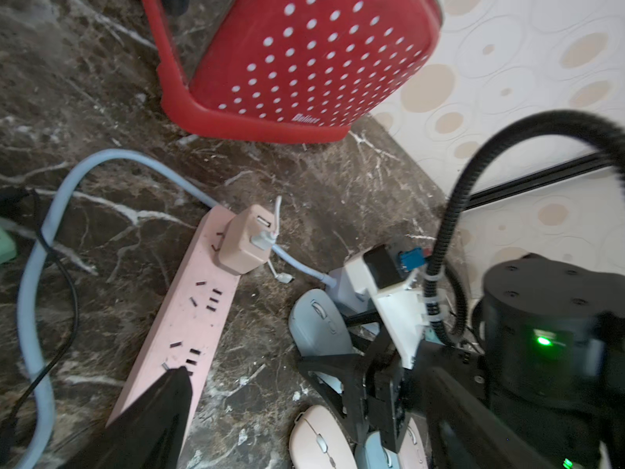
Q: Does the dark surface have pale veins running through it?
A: Yes, it does.
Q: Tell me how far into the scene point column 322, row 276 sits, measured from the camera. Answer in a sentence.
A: Along the camera's viewing axis, point column 322, row 276 is 312 mm out.
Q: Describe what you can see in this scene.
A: A pink power strip with a light blue cord lies on a dark marbled surface, with an adapter plugged into it. A red container with white dots is at the top, and several computer mice are near the bottom. On the right is a black robot arm with a green light, next to a wall or panel with a circle pattern.
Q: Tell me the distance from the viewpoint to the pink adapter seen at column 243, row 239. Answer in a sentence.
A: Along the camera's viewing axis, the pink adapter seen at column 243, row 239 is 183 mm out.
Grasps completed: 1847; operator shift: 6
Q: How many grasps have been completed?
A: 1847 grasps have been completed.
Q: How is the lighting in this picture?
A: Rather dim, but clear enough to see.
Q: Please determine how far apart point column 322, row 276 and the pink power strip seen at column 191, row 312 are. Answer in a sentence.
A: The pink power strip seen at column 191, row 312 lies at a distance from point column 322, row 276 of about 159 mm.
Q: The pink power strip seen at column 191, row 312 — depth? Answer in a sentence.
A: Measured from the camera, the pink power strip seen at column 191, row 312 is 188 mm away.
